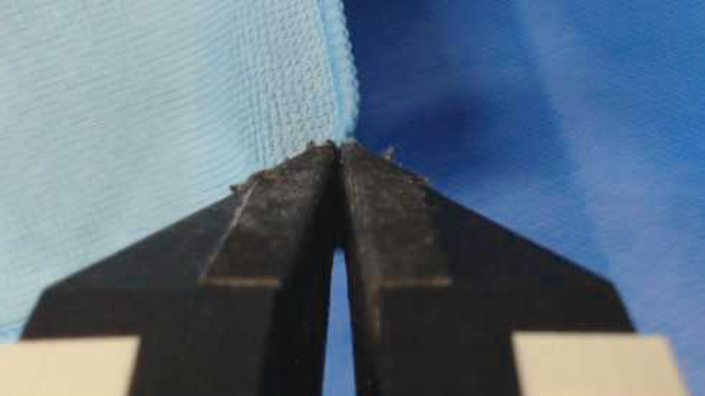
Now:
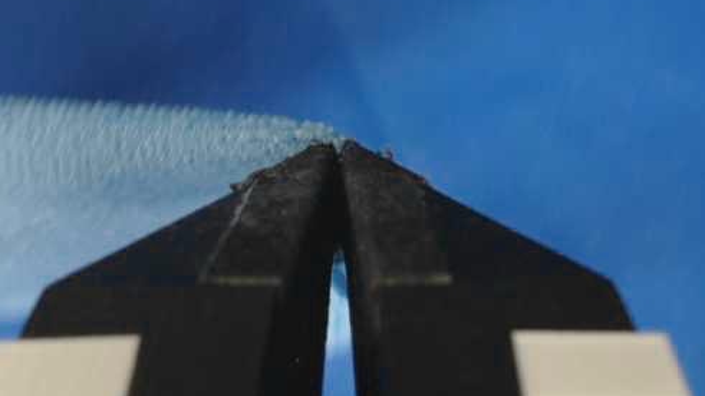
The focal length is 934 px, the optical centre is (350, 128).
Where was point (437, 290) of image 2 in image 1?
on the gripper
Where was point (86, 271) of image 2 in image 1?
on the gripper
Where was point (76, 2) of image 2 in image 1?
out of view
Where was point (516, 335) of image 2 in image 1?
on the gripper
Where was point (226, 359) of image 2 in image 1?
on the gripper
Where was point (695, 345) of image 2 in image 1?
out of view
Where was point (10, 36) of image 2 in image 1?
out of view
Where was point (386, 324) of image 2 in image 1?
on the gripper
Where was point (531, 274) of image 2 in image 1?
on the gripper
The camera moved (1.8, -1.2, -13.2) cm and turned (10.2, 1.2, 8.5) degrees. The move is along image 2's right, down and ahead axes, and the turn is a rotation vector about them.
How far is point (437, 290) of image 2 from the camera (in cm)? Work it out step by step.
Match in image 1: it moves with the camera, so can't triangulate
Depth by eye ≈ 8.8 cm
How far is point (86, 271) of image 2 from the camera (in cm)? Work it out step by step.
Match in image 1: it moves with the camera, so can't triangulate
Depth by eye ≈ 9.3 cm
